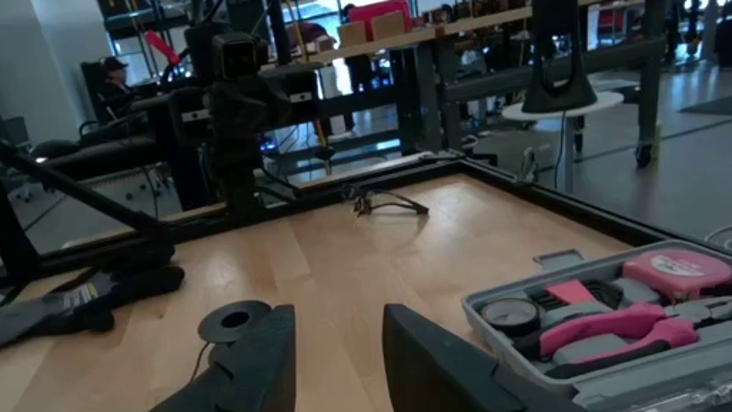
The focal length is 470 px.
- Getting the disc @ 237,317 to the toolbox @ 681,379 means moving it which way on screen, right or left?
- right
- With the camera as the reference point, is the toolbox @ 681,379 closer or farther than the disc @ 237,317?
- closer
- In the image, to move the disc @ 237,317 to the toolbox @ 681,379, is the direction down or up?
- down
